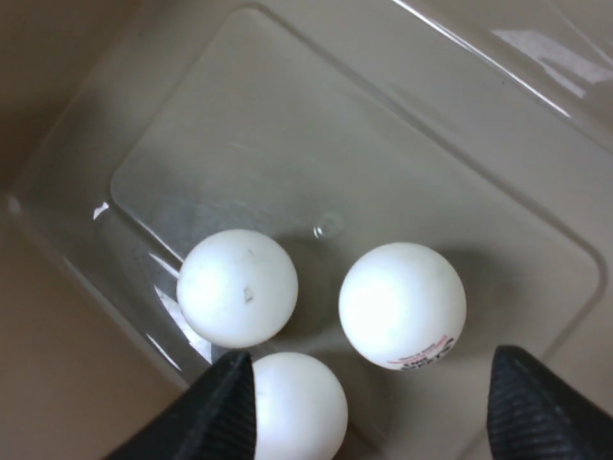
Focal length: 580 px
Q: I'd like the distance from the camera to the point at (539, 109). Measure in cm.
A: 19.6cm
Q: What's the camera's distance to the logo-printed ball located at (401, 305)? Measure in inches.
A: 6.6in
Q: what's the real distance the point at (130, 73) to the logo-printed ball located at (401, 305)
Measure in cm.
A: 15.7cm
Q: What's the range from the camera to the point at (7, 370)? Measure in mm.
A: 186mm
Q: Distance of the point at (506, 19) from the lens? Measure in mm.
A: 191mm
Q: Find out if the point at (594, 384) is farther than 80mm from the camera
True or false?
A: True
